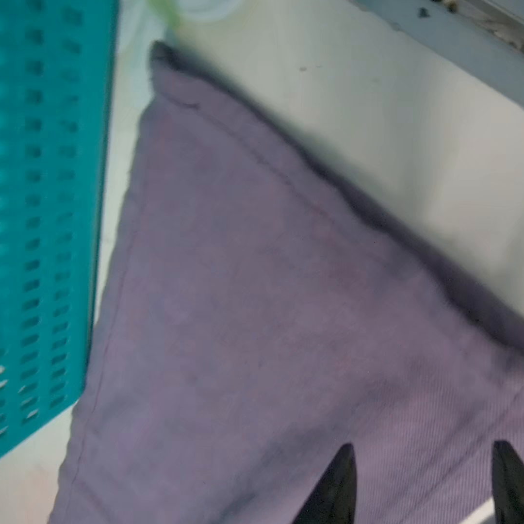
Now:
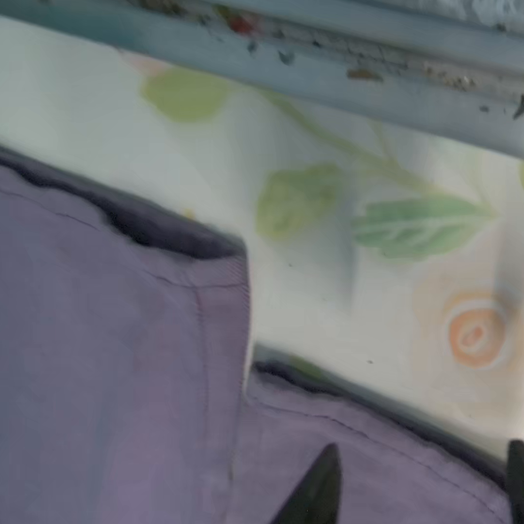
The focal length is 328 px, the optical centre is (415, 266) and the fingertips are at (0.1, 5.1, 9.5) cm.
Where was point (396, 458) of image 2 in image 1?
out of view
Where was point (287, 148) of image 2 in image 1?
out of view
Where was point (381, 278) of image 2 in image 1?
out of view
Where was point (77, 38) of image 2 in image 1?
[476, 79]
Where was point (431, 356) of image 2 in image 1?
out of view
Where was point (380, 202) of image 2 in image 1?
out of view
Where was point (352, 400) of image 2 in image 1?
out of view
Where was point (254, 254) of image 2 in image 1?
out of view
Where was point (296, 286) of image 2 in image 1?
out of view
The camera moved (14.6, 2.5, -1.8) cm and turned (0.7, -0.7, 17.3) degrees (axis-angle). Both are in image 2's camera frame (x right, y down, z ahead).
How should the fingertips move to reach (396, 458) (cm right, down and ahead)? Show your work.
Same point in image 1: out of view, so can't triangulate
Depth by eye ≈ 14.8 cm
Right of the camera ≈ -0.9 cm
Down from the camera ≈ 8.1 cm
From the fingertips = (right, down, depth) − fingertips = (-0.9, 8.1, 14.8) − (0.1, 5.1, 9.5) = (-1.0, 3.0, 5.3) cm
Between the fingers? no
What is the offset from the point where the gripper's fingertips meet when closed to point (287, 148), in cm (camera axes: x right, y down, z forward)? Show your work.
Same point in image 1: out of view, so can't triangulate
Depth by eye ≈ 12.1 cm
Right of the camera ≈ -4.7 cm
Down from the camera ≈ -4.1 cm
From the fingertips = (right, down, depth) − fingertips = (-4.7, -4.1, 12.1) − (0.1, 5.1, 9.5) = (-4.8, -9.2, 2.6) cm
Between the fingers? no
